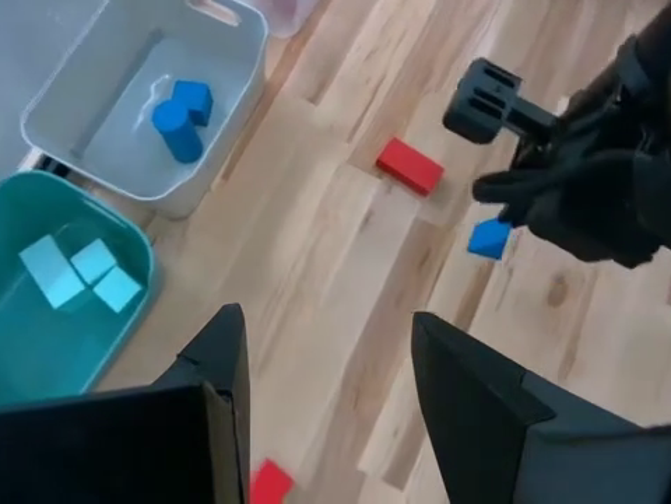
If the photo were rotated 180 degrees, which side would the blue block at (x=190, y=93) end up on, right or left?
right
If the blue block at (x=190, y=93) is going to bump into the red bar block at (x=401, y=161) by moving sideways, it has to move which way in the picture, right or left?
right
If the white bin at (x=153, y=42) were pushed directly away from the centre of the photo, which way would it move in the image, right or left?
left
